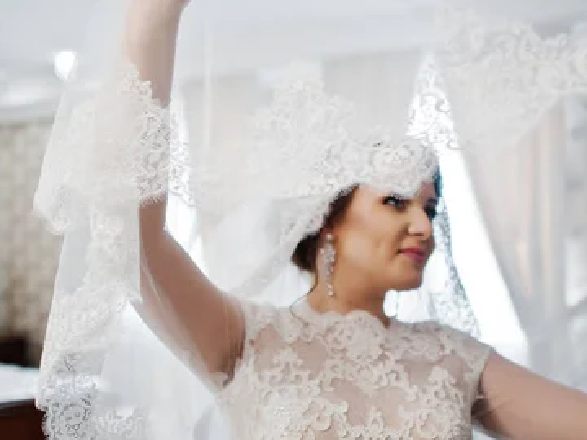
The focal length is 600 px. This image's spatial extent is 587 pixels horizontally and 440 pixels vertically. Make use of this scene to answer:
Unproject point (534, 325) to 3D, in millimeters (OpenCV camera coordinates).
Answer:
(395, 172, 989)

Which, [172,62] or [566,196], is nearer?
[172,62]

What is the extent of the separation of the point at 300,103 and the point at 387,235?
245mm

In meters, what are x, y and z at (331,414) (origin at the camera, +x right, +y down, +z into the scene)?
(0.06, 0.28, 0.87)

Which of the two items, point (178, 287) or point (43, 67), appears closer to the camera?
point (178, 287)

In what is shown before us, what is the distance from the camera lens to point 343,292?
1007mm

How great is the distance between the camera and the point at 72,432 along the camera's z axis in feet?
2.63

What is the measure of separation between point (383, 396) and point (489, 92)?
0.46 m

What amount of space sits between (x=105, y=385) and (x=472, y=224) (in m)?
0.62

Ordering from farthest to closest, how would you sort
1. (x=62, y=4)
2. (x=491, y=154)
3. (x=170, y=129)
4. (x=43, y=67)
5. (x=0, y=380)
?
(x=0, y=380) > (x=43, y=67) > (x=62, y=4) > (x=491, y=154) > (x=170, y=129)

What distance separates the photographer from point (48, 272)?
161 inches

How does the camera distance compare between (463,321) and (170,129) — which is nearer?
(170,129)

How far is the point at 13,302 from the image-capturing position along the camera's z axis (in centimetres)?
424

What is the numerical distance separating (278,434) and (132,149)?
0.45 m

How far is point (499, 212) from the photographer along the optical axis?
3.05ft

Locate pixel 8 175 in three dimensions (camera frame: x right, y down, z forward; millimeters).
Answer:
(-1870, -295, 3951)

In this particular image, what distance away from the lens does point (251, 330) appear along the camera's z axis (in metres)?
0.96

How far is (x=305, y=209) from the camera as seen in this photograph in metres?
0.93

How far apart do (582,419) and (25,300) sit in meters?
4.09

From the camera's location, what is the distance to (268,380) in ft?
2.98

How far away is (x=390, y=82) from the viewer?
0.82m

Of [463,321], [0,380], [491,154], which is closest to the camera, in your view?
[491,154]

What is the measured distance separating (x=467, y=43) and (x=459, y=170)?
0.23 meters
